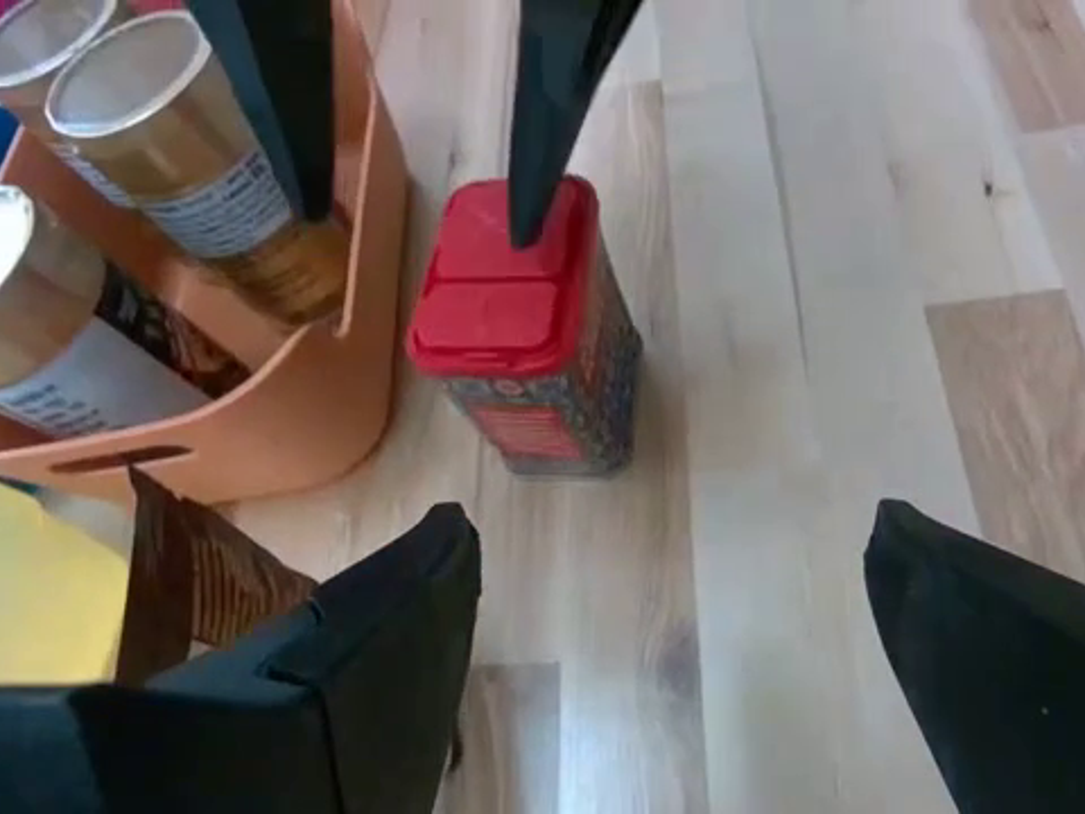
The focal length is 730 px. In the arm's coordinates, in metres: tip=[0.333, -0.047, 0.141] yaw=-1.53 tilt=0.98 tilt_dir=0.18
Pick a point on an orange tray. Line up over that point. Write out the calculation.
Orange tray: pixel (272, 439)
Going straight down, the gripper lands at: (732, 727)
Gap right in the picture ~ -0.134 m
Gap up in the picture ~ 0.081 m
Picture right, in the arm's axes = (cos(yaw), sin(yaw)) = (cos(-1.53), sin(-1.53)) = (0.041, -0.999)
Picture up, in the arm's axes = (-sin(yaw), cos(yaw)) = (0.999, 0.041)
Move = gap right * picture right + gap up * picture up = -0.134 * (0.041, -0.999) + 0.081 * (0.999, 0.041) = (0.075, 0.137) m
Target = tip + move = (0.333, -0.047) + (0.075, 0.137) = (0.408, 0.090) m
Length of the move = sqrt(0.075**2 + 0.137**2) = 0.156 m
Lined up to begin with (within 0.02 m)? 0.156 >= 0.02, so no
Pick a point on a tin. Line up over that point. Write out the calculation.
Tin: pixel (12, 317)
Going straight down, the gripper lands at: (732, 727)
Gap right in the picture ~ -0.181 m
Gap up in the picture ~ 0.090 m
Picture right, in the arm's axes = (cos(yaw), sin(yaw)) = (cos(-1.53), sin(-1.53)) = (0.041, -0.999)
Picture up, in the arm's axes = (-sin(yaw), cos(yaw)) = (0.999, 0.041)
Move = gap right * picture right + gap up * picture up = -0.181 * (0.041, -0.999) + 0.090 * (0.999, 0.041) = (0.082, 0.185) m
Target = tip + move = (0.333, -0.047) + (0.082, 0.185) = (0.415, 0.138) m
Length of the move = sqrt(0.082**2 + 0.185**2) = 0.202 m
Lined up to begin with (within 0.02 m)? 0.202 >= 0.02, so no
